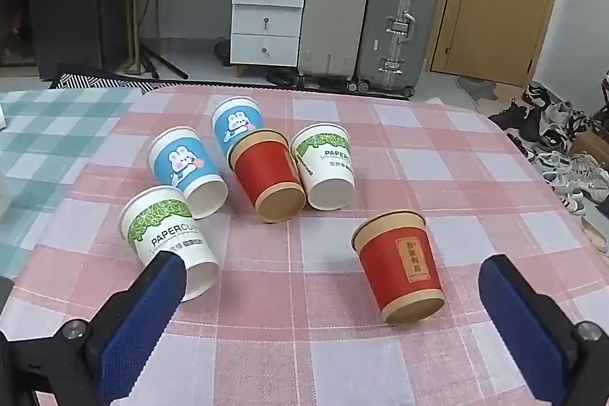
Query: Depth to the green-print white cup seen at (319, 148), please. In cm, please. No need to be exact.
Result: 40 centimeters
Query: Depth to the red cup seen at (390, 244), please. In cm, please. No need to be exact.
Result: 29 centimeters
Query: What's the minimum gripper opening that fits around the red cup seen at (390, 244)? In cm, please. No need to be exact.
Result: 6 centimeters
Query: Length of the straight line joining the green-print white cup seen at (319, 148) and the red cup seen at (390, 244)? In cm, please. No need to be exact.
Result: 15 centimeters
